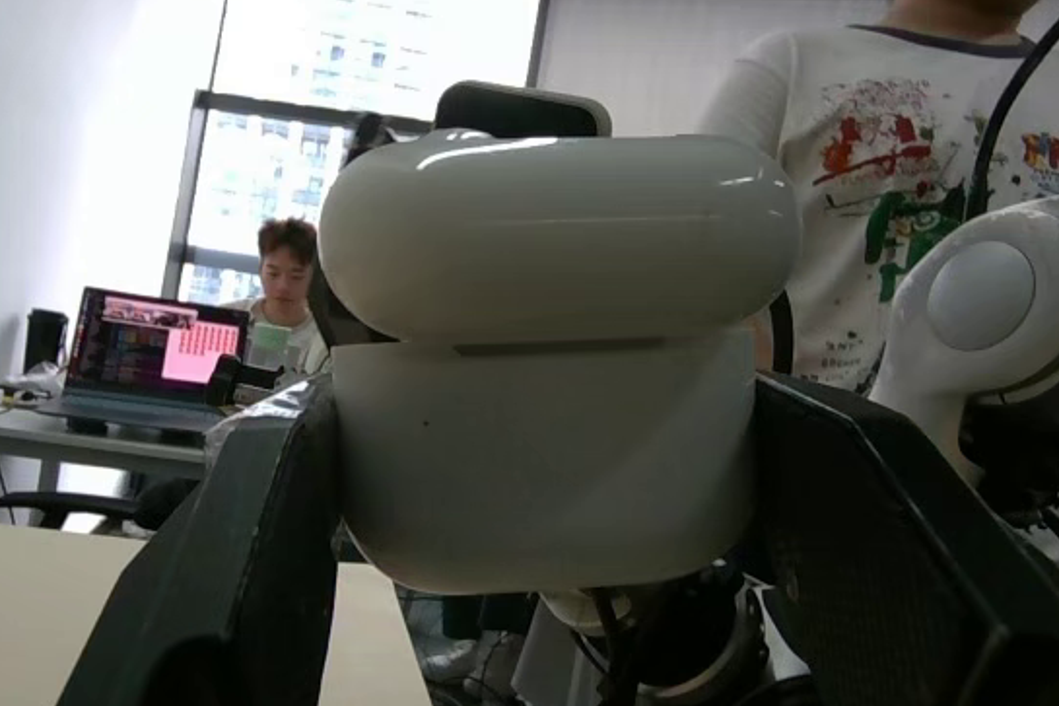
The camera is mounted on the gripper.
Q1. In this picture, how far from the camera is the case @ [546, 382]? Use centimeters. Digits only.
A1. 9

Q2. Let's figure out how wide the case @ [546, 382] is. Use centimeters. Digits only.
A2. 5

